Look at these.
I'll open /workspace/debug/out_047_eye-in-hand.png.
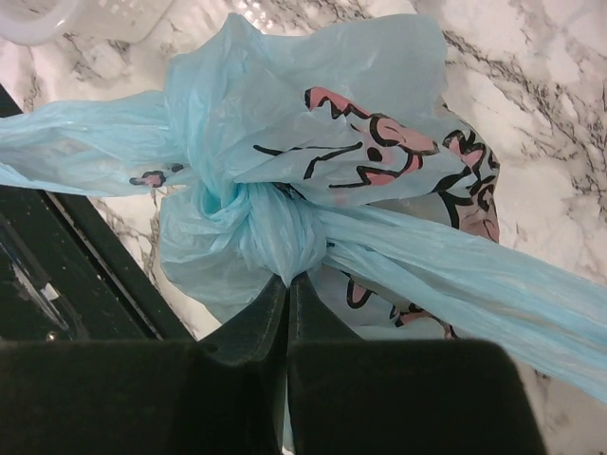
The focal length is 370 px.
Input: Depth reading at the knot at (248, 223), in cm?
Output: ~12.6 cm
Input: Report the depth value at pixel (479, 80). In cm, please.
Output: ~26.6 cm
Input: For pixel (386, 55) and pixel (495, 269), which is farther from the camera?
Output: pixel (386, 55)
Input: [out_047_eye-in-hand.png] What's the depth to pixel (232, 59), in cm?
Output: ~12.5 cm
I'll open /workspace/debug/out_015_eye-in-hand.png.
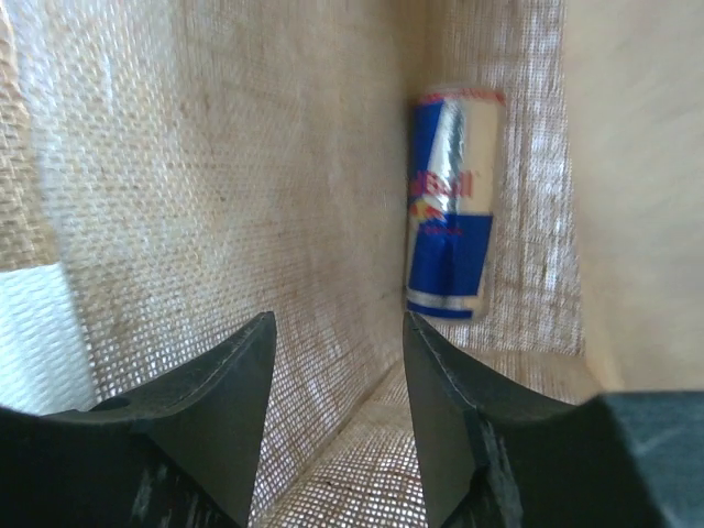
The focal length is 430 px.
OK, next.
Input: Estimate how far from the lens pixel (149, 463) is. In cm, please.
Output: ~6.0 cm
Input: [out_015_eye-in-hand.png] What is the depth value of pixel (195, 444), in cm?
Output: ~7.7 cm
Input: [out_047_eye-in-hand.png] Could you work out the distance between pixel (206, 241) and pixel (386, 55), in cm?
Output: ~11.2 cm
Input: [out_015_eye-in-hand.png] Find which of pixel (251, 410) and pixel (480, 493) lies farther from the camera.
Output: pixel (251, 410)
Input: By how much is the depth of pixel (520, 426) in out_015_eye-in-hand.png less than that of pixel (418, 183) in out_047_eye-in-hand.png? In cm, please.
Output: 8.3 cm
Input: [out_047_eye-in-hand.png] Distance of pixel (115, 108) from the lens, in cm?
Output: ~14.2 cm
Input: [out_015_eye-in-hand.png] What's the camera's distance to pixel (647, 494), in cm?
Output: ~3.1 cm
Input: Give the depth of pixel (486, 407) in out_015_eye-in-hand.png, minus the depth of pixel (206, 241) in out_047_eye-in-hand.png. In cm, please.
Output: -5.8 cm
